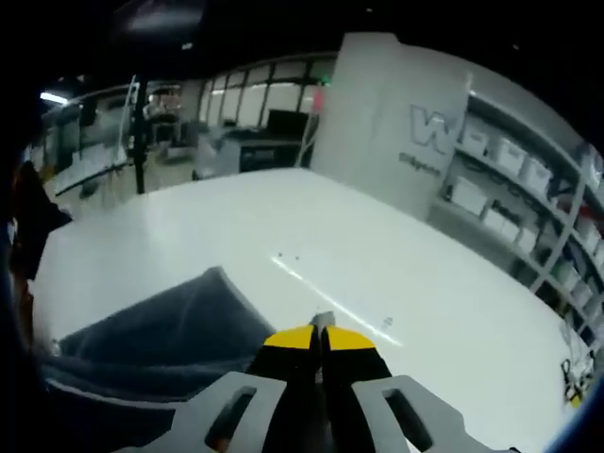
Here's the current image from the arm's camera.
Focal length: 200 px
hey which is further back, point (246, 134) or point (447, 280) Point (246, 134)
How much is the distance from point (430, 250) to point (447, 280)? About 13.9 centimetres
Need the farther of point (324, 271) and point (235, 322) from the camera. Point (324, 271)
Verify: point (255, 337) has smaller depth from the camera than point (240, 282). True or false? True
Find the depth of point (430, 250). About 53.1 centimetres
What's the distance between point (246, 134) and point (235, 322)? About 236.4 centimetres
